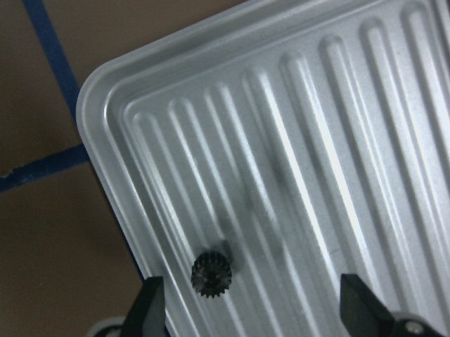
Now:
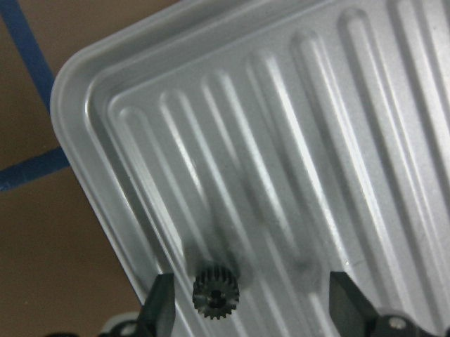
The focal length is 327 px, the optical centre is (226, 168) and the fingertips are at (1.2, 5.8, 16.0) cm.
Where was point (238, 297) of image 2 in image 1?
[230, 279]
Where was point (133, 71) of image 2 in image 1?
[147, 81]
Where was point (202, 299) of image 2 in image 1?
[200, 278]
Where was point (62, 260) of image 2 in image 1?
[77, 245]
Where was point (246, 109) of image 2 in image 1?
[241, 116]
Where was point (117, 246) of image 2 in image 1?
[127, 233]
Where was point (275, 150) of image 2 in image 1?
[265, 151]
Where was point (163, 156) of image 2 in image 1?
[169, 155]
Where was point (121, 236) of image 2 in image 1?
[130, 224]
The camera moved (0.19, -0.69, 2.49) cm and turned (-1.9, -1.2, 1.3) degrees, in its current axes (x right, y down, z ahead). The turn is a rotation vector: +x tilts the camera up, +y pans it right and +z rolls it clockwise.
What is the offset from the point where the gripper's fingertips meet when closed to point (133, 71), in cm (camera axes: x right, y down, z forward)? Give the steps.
Same point in image 1: (147, 81)
Lens distortion: small
Without the rotation = (147, 81) rotated by (1.9, 1.2, -1.3) degrees = (151, 71)
Disparity in x = 151 − 133 = 18 px
Pixels from centre = 151 − 226 = -75 px
Depth = (focal length × move right − pixels from centre × move ahead) ÷ disparity = (327 × 0.19 − (-75) × 2.49) ÷ 18 = (62.13 − (-186.75)) ÷ 18 = 248.88 ÷ 18 = 13.8 cm
Right of the camera = (x − centre x) × depth ÷ focal length = (133 − 226) × 13.8 ÷ 327 = -3.9 cm
Down from the camera = (y − centre y) × depth ÷ focal length = (71 − 168) × 13.8 ÷ 327 = -4.1 cm
Offset = (right, down, depth) − fingertips = (-3.9, -4.1, 13.8) − (1.2, 5.8, 16.0) = (-5.1, -9.9, -2.2) cm
Is that point where the fingertips would close? no
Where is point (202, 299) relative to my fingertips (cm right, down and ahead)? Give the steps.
Same point in image 1: (200, 278)
Lens distortion: small
Without the rotation = (200, 278) rotated by (1.9, 1.2, -1.3) degrees = (209, 266)
Disparity in y = 266 − 299 = -33 px
Pixels from centre = 266 − 168 = 98 px
Depth = (focal length × move down − pixels from centre × move ahead) ÷ disparity = (327 × (-0.69) − 98 × 2.49) ÷ (-33) = (-225.63 − 244.02) ÷ (-33) = -469.65 ÷ (-33) = 14.2 cm
Right of the camera = (x − centre x) × depth ÷ focal length = (202 − 226) × 14.2 ÷ 327 = -1.0 cm
Down from the camera = (y − centre y) × depth ÷ focal length = (299 − 168) × 14.2 ÷ 327 = 5.7 cm
Offset = (right, down, depth) − fingertips = (-1.0, 5.7, 14.2) − (1.2, 5.8, 16.0) = (-2.2, -0.1, -1.8) cm
Is that point where the fingertips would close? maybe
